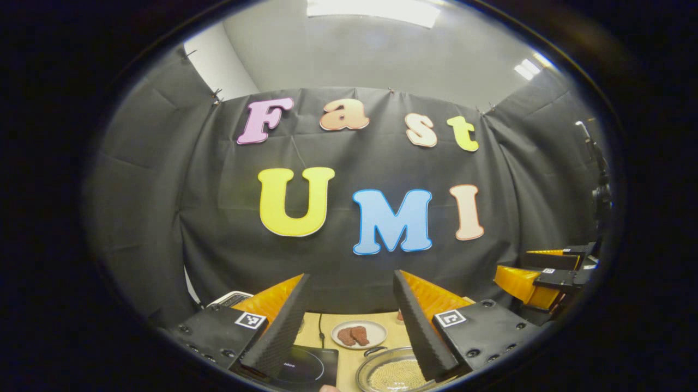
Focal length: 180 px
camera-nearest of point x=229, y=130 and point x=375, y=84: point x=229, y=130
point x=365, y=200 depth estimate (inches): 28.6
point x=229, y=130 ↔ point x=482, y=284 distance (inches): 71.0
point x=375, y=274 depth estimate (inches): 26.8
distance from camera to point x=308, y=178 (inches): 29.0
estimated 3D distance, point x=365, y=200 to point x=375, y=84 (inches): 76.3
